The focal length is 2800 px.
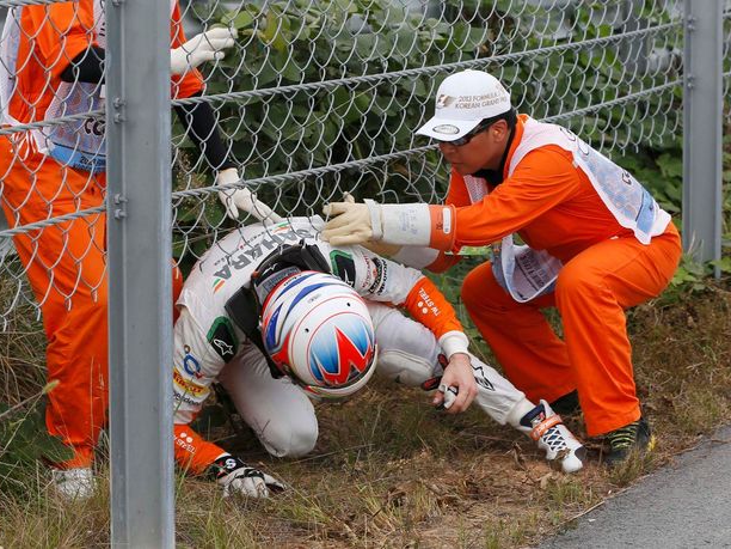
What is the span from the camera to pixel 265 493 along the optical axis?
869 cm

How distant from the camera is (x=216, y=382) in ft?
32.3

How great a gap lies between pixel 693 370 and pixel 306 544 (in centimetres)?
336

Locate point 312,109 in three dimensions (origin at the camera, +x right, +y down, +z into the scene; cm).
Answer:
(-19, -60, 1016)

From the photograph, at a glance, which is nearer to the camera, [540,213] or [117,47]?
[117,47]

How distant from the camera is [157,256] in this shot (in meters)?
7.03

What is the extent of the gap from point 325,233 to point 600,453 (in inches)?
52.3

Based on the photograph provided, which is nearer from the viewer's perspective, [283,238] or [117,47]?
[117,47]

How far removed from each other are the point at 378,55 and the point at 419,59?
1.74 ft

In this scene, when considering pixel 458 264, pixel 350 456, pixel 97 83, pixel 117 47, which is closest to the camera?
pixel 117 47

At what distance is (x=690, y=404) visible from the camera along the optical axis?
34.1ft

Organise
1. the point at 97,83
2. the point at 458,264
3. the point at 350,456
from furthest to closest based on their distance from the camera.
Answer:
the point at 458,264
the point at 350,456
the point at 97,83

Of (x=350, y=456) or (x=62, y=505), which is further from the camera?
(x=350, y=456)

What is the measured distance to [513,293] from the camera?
1005 centimetres

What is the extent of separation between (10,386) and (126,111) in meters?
2.68

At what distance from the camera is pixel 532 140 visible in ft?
30.7

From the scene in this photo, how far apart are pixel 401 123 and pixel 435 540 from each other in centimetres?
315

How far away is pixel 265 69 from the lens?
10.3 metres

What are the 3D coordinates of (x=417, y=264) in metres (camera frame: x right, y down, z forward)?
(0.18, -0.03, 9.88)

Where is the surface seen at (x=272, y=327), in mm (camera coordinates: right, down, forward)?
(-279, 158, 8444)

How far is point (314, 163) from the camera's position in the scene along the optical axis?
11.0 meters

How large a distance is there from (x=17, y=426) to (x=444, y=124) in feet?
5.64

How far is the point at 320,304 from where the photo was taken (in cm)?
831
